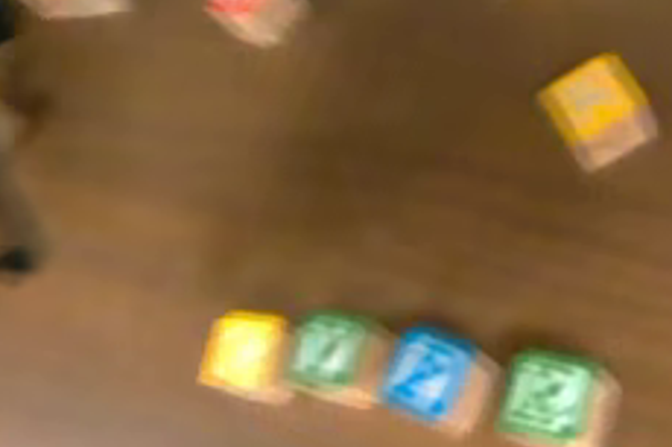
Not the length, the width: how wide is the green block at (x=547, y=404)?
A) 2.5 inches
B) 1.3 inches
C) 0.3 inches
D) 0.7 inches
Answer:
B) 1.3 inches
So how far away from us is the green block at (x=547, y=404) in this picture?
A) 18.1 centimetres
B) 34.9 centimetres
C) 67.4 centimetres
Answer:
B) 34.9 centimetres
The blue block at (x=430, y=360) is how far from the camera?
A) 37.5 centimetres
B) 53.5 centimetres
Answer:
A) 37.5 centimetres
